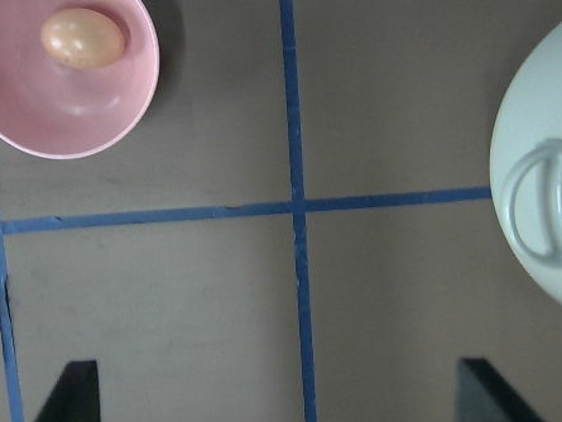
> In this image, how far are the gripper's fingertips from the egg?
0.307m
